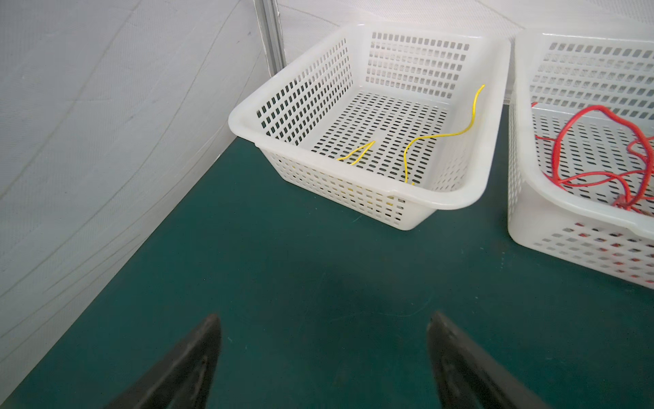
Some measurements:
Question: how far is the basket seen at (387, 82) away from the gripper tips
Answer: 44.3 centimeters

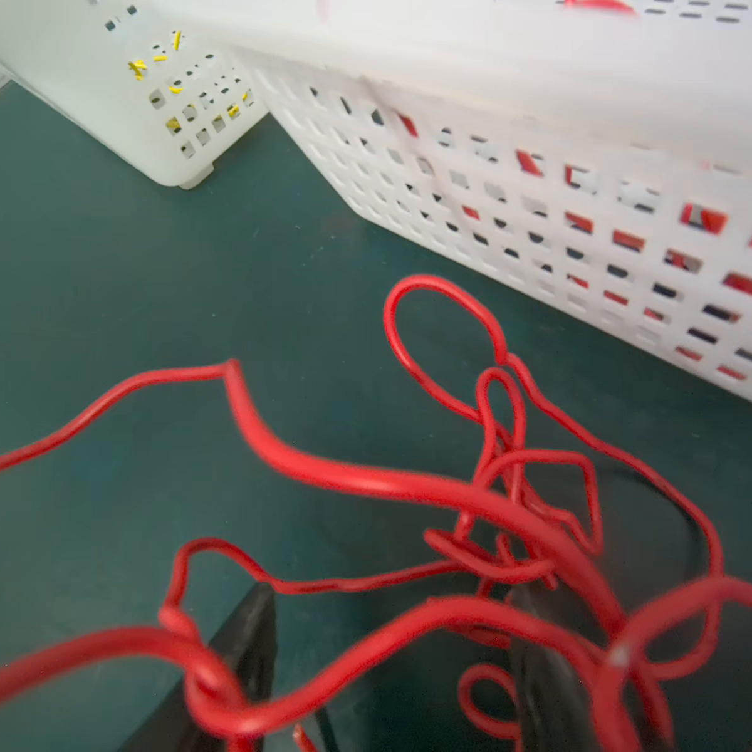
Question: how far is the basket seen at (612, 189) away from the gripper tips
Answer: 9.5 centimeters

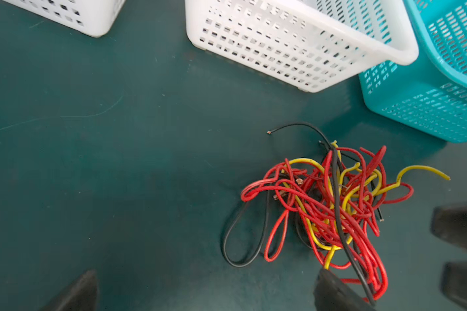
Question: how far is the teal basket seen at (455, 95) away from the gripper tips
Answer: 36.5 centimeters

